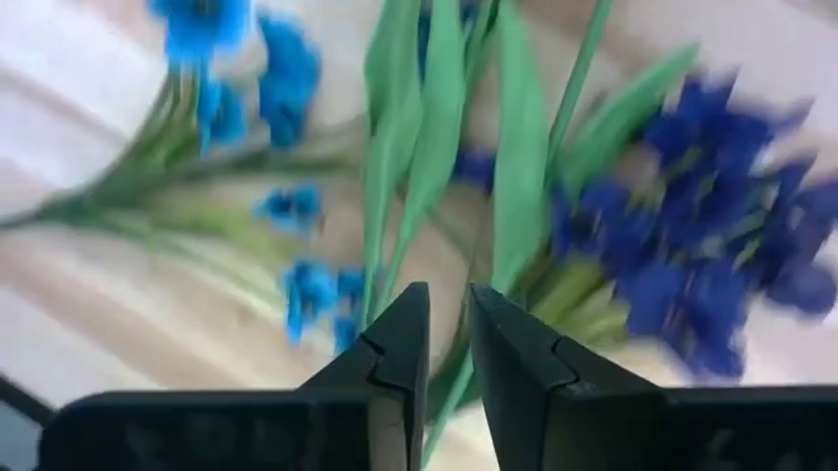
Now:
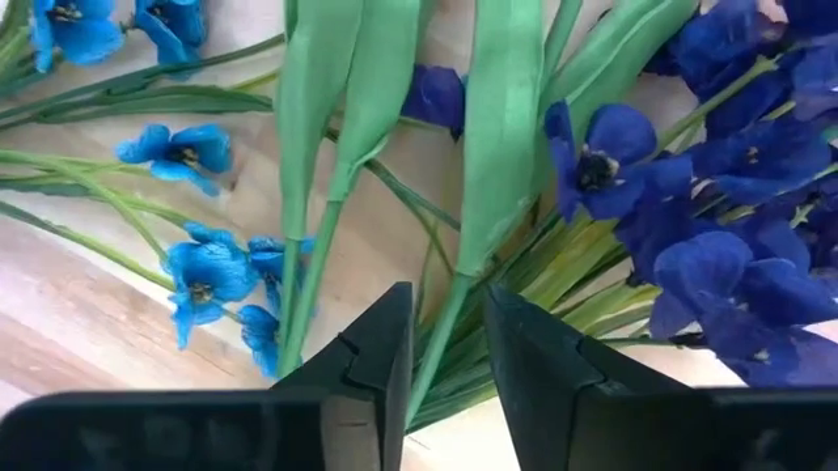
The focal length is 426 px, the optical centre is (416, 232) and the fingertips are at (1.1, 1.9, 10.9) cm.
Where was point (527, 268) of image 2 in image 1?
[544, 291]
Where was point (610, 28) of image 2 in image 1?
[600, 121]
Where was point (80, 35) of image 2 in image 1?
[222, 127]
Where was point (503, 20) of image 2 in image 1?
[519, 124]
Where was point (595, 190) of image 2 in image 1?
[588, 238]
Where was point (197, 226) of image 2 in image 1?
[301, 259]
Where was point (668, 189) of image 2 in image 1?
[640, 236]
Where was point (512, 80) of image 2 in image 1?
[526, 161]
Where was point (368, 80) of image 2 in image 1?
[426, 159]
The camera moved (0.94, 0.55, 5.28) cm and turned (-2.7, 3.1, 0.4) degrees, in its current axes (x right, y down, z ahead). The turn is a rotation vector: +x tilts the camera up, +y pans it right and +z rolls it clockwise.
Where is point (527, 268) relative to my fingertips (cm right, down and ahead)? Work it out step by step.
In image 1: (544, 291)
Lens distortion: small, but the shift is too small to rely on once the turn is undone
Estimated depth: about 12.6 cm
Right of the camera = (x - centre x) * depth / focal length = (527 - 416) * 12.6 / 426 = 3.3 cm
Down from the camera = (y - centre y) * depth / focal length = (268 - 232) * 12.6 / 426 = 1.1 cm
From the fingertips = (right, down, depth) - fingertips = (3.3, 1.1, 12.6) - (1.1, 1.9, 10.9) = (2.2, -0.8, 1.7) cm
Between the fingers? no
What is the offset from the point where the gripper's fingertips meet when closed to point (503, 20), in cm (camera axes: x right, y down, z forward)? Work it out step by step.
In image 1: (519, 124)
Lens distortion: small
Corrected for the turn = (519, 124) rotated by (2.7, -3.1, -0.4) degrees = (495, 103)
Disparity in y = 103 - 20 = 83 px
Pixels from centre = 103 - 232 = -129 px
Depth = (focal length * move down - pixels from centre * move ahead) / disparity = (426 * 0.55 - (-129) * 5.28) / 83 = (234.3 - (-681.12)) / 83 = 915.42 / 83 = 11.0 cm
Right of the camera = (x - centre x) * depth / focal length = (503 - 416) * 11.0 / 426 = 2.2 cm
Down from the camera = (y - centre y) * depth / focal length = (20 - 232) * 11.0 / 426 = -5.5 cm
From the fingertips = (right, down, depth) - fingertips = (2.2, -5.5, 11.0) - (1.1, 1.9, 10.9) = (1.1, -7.4, 0.1) cm
Between the fingers? no
